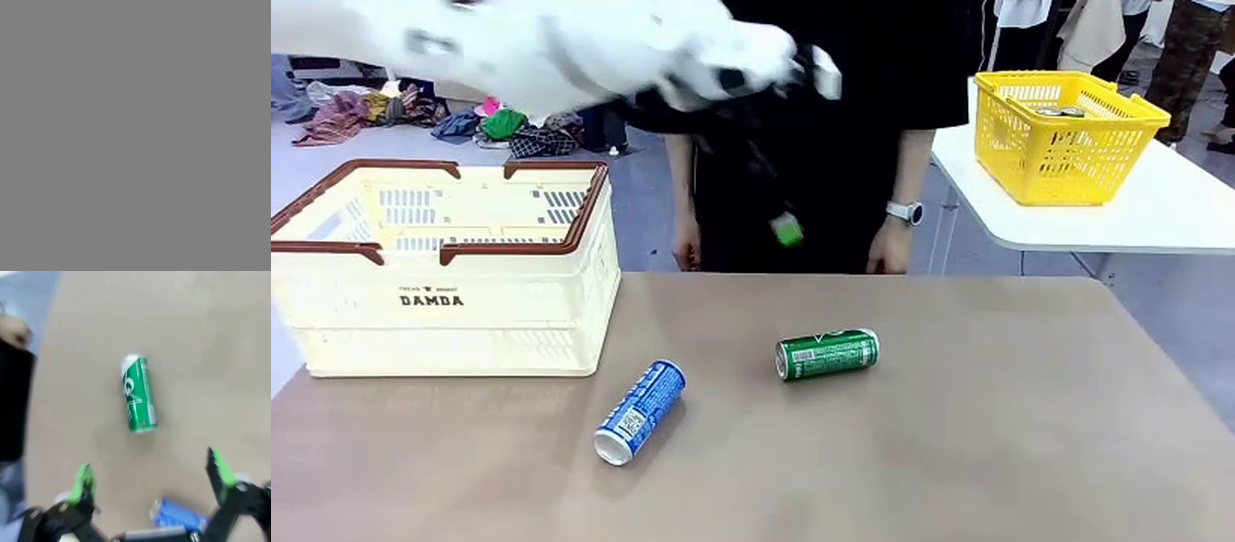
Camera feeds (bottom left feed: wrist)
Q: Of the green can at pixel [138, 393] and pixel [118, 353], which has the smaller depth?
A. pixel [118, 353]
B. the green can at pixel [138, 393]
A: B
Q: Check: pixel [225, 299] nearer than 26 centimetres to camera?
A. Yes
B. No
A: B
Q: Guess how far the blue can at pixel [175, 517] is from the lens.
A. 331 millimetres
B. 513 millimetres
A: A
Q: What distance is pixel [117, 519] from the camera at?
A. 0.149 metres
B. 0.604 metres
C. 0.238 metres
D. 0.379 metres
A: D
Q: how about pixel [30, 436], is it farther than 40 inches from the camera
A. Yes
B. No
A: B
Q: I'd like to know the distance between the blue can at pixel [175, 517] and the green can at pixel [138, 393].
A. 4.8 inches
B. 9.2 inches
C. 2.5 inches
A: B
